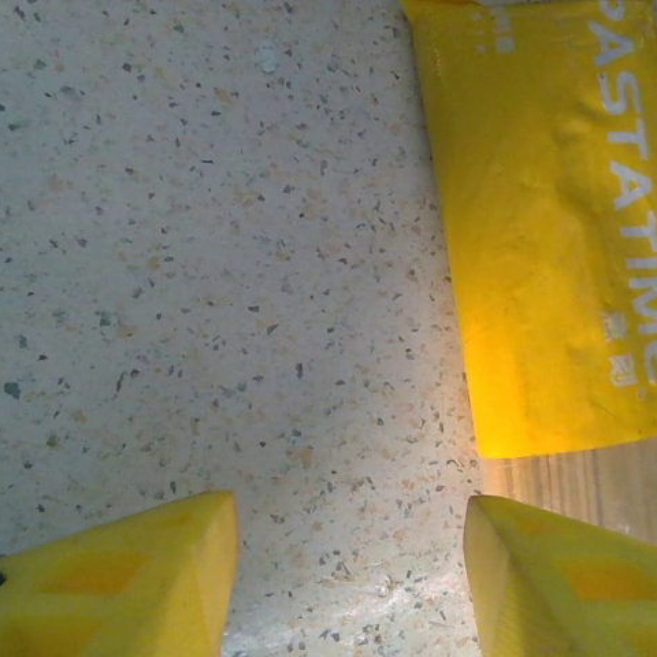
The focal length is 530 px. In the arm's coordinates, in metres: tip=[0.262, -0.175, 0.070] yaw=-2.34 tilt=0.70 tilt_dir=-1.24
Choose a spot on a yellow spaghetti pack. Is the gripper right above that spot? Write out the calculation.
Yellow spaghetti pack: at (544, 95)
Where the gripper would land: (274, 478)
Error right in the image ~ 0.075 m
Error up in the image ~ 0.114 m
Image right, in the arm's axes = (cos(yaw), sin(yaw)) = (cos(-2.34), sin(-2.34)) = (-0.696, -0.718)
Image up, in the arm's axes = (-sin(yaw), cos(yaw)) = (0.718, -0.696)
Move = error right * image right + error up * image up = 0.075 * (-0.696, -0.718) + 0.114 * (0.718, -0.696) = (0.030, -0.133) m
New position = tip + move = (0.262, -0.175) + (0.030, -0.133) = (0.292, -0.308) m
Distance to move = sqrt(0.030**2 + (-0.133)**2) = 0.136 m
Lined up (within 0.02 m)? 0.136 >= 0.02, so no
